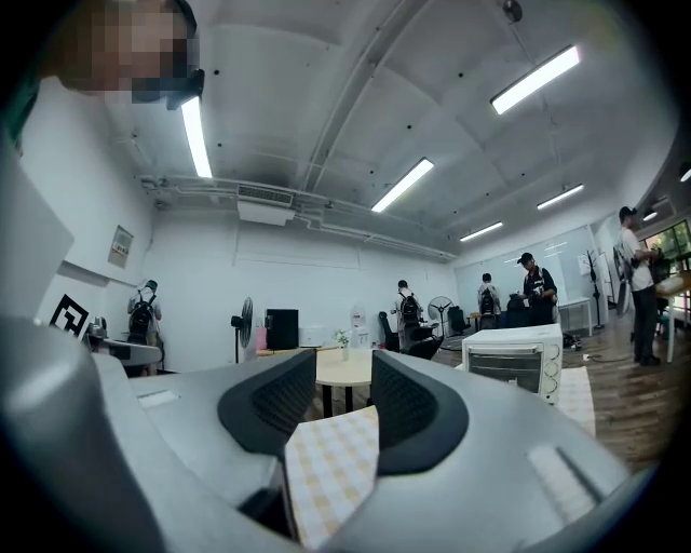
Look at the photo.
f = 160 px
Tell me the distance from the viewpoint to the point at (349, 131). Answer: Approximately 1.98 m
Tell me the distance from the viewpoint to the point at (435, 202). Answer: Approximately 3.68 m
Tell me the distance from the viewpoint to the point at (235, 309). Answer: Approximately 2.53 m
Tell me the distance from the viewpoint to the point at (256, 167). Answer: Approximately 2.30 m
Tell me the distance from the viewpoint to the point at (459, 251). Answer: Approximately 4.83 m
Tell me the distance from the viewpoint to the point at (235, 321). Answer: Approximately 2.03 m
